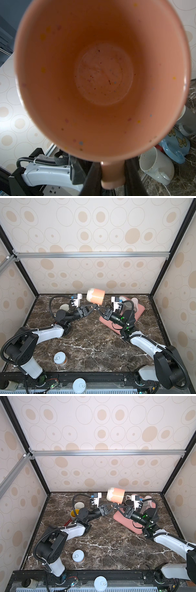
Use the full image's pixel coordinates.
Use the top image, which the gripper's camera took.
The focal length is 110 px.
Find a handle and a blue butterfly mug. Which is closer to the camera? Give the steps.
Handle: at (112, 175), depth ≈ 6.7 cm
Blue butterfly mug: at (176, 145), depth ≈ 37.4 cm
Comparison: 6.7 < 37.4
Answer: handle
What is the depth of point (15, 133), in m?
0.65
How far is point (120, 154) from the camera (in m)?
0.07
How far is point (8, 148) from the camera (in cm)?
64.2
